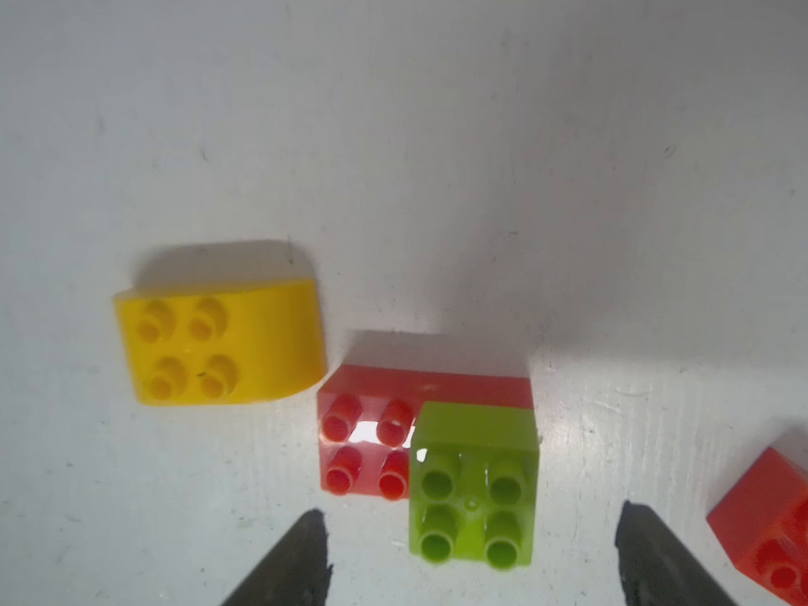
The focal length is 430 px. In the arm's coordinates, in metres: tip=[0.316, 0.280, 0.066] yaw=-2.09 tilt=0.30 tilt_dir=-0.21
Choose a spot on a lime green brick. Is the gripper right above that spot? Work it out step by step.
Lime green brick: at (473, 484)
Going straight down, the gripper lands at: (462, 487)
Offset right in the picture ≈ 0.003 m
Offset up in the picture ≈ 0.001 m
Picture right, in the arm's axes = (cos(yaw), sin(yaw)) = (cos(-2.09), sin(-2.09)) = (-0.496, -0.868)
Picture up, in the arm's axes = (-sin(yaw), cos(yaw)) = (0.868, -0.496)
Move = offset right × picture right + offset up × picture up = 0.003 × (-0.496, -0.868) + 0.001 × (0.868, -0.496) = (-0.001, -0.003) m
New position = tip + move = (0.316, 0.280) + (-0.001, -0.003) = (0.315, 0.277) m
Distance to move = √((-0.001)² + (-0.003)²) = 0.003 m
Lined up (within 0.02 m)? 0.003 < 0.02, so yes
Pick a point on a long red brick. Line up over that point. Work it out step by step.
Long red brick: at (368, 440)
Going straight down, the gripper lands at: (462, 487)
Offset right in the picture ≈ -0.028 m
Offset up in the picture ≈ 0.000 m
Picture right, in the arm's axes = (cos(yaw), sin(yaw)) = (cos(-2.09), sin(-2.09)) = (-0.496, -0.868)
Picture up, in the arm's axes = (-sin(yaw), cos(yaw)) = (0.868, -0.496)
Move = offset right × picture right + offset up × picture up = -0.028 × (-0.496, -0.868) + 0.000 × (0.868, -0.496) = (0.014, 0.024) m
New position = tip + move = (0.316, 0.280) + (0.014, 0.024) = (0.330, 0.304) m
Distance to move = √(0.014² + 0.024²) = 0.028 m
Already lined up (within 0.02 m)? 0.028 ≥ 0.02, so no
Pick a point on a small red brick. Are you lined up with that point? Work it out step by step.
Small red brick: at (799, 548)
Going straight down, the gripper lands at: (462, 487)
Offset right in the picture ≈ 0.098 m
Offset up in the picture ≈ -0.027 m
Picture right, in the arm's axes = (cos(yaw), sin(yaw)) = (cos(-2.09), sin(-2.09)) = (-0.496, -0.868)
Picture up, in the arm's axes = (-sin(yaw), cos(yaw)) = (0.868, -0.496)
Move = offset right × picture right + offset up × picture up = 0.098 × (-0.496, -0.868) + (-0.027) × (0.868, -0.496) = (-0.072, -0.072) m
New position = tip + move = (0.316, 0.280) + (-0.072, -0.072) = (0.244, 0.208) m
Distance to move = √((-0.072)² + (-0.072)²) = 0.102 m
Lined up (within 0.02 m)? 0.102 ≥ 0.02, so no
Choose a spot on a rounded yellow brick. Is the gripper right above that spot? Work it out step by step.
Rounded yellow brick: at (218, 342)
Going straight down, the gripper lands at: (462, 487)
Offset right in the picture ≈ -0.072 m
Offset up in the picture ≈ 0.027 m
Picture right, in the arm's axes = (cos(yaw), sin(yaw)) = (cos(-2.09), sin(-2.09)) = (-0.496, -0.868)
Picture up, in the arm's axes = (-sin(yaw), cos(yaw)) = (0.868, -0.496)
Move = offset right × picture right + offset up × picture up = -0.072 × (-0.496, -0.868) + 0.027 × (0.868, -0.496) = (0.059, 0.049) m
New position = tip + move = (0.316, 0.280) + (0.059, 0.049) = (0.375, 0.329) m
Distance to move = √(0.059² + 0.049²) = 0.077 m
Lined up (within 0.02 m)? 0.077 ≥ 0.02, so no
